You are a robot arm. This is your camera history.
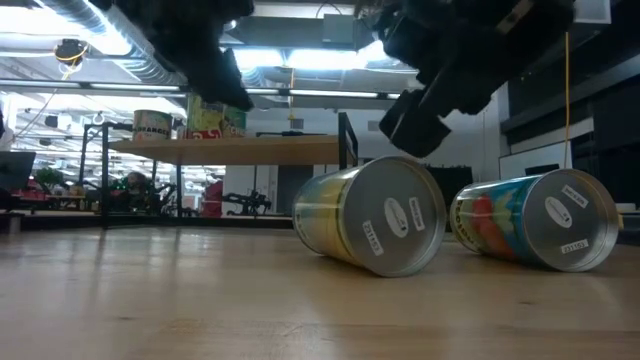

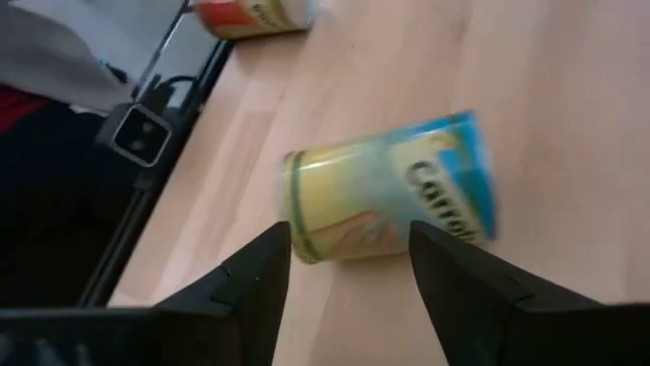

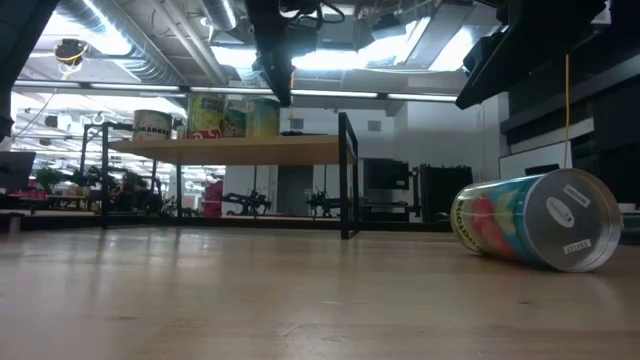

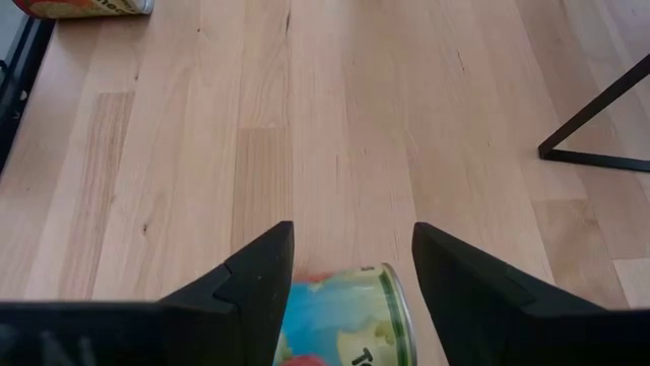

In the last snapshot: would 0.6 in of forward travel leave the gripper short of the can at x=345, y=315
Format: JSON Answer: {"result": true}
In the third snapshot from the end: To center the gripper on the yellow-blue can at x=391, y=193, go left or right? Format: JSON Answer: {"result": "right"}
